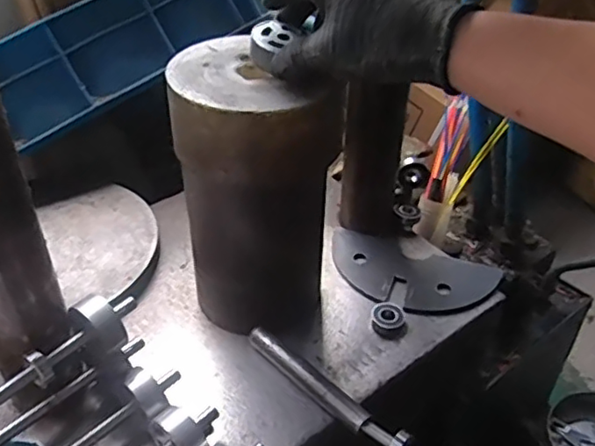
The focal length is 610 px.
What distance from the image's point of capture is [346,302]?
0.644 metres

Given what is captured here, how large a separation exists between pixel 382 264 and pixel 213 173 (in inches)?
10.72

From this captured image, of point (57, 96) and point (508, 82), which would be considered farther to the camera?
point (57, 96)

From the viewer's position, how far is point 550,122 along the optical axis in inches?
14.65

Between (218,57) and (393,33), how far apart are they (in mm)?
178

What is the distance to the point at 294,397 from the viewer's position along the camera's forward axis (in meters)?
0.555

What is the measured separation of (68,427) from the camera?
1.765ft

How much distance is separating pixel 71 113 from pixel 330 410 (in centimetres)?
47.1

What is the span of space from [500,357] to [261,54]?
0.584 m

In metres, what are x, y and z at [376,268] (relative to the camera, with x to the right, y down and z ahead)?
(0.088, 0.051, 0.683)

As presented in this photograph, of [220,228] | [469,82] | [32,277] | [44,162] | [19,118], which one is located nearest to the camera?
[469,82]

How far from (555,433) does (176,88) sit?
69.9cm

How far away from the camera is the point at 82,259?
0.658 m

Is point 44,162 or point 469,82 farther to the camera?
point 44,162

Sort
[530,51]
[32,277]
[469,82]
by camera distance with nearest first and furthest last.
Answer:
[530,51]
[469,82]
[32,277]

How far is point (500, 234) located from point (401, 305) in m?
0.267

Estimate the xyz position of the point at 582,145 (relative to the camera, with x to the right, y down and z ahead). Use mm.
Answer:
(174, -47, 371)

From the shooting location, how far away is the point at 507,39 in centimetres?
36.0

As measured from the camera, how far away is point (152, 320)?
62.5cm

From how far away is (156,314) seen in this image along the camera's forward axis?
630mm

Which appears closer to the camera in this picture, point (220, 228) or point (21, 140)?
point (220, 228)

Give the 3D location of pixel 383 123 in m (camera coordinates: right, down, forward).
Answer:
(0.094, -0.109, 0.664)

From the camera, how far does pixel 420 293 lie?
65.6 cm
